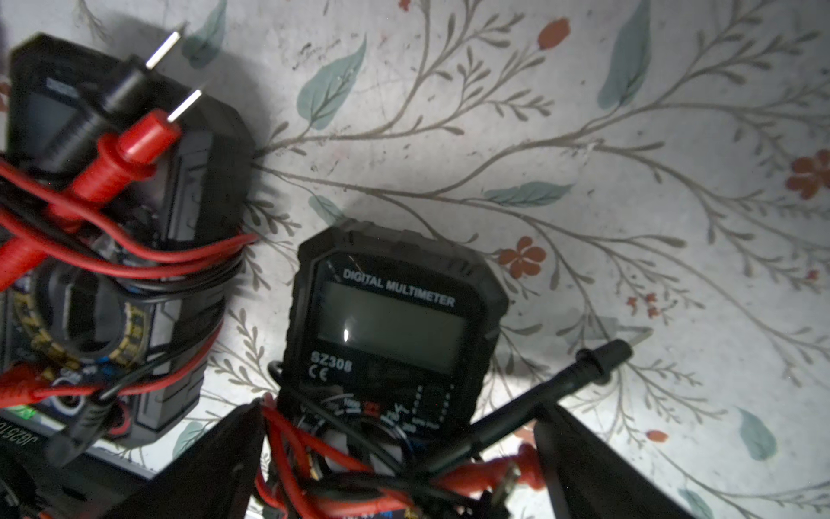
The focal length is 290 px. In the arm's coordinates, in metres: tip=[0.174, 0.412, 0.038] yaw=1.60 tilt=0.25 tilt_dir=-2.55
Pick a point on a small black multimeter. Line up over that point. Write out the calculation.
Small black multimeter: pixel (391, 314)
Going straight down, the gripper lands at: (404, 420)
Gap right in the image ≈ -0.005 m
Gap up in the image ≈ 0.034 m
Image right, in the arm's axes = (cos(yaw), sin(yaw)) = (cos(1.60), sin(1.60)) = (-0.029, 1.000)
Image up, in the arm's axes = (-sin(yaw), cos(yaw)) = (-1.000, -0.029)
Move = gap right · image right + gap up · image up = -0.005 · (-0.029, 1.000) + 0.034 · (-1.000, -0.029) = (-0.034, -0.006) m
Goal = tip + move = (0.174, 0.412) + (-0.034, -0.006) = (0.140, 0.406) m
Distance to move = √((-0.034)² + (-0.006)²) = 0.035 m
Lined up to begin with (within 0.02 m)? 0.035 ≥ 0.02, so no
